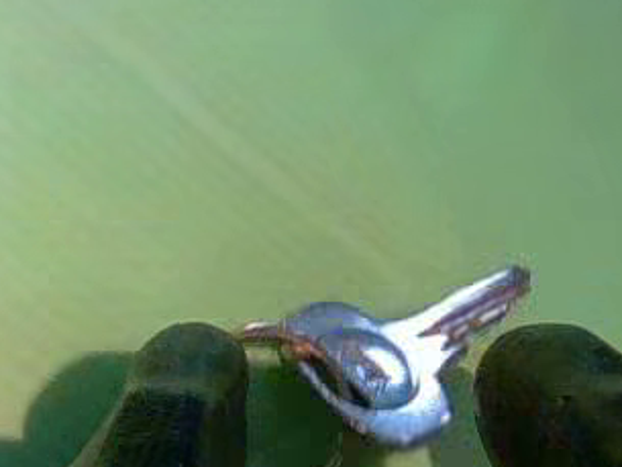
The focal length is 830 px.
the spot at pixel [388, 270] camera distance = 13 centimetres
the spot at pixel [531, 217] depth from viewpoint = 14 centimetres
the keys at [382, 364] camera distance = 11 centimetres
depth at the spot at pixel [113, 455] = 8 centimetres
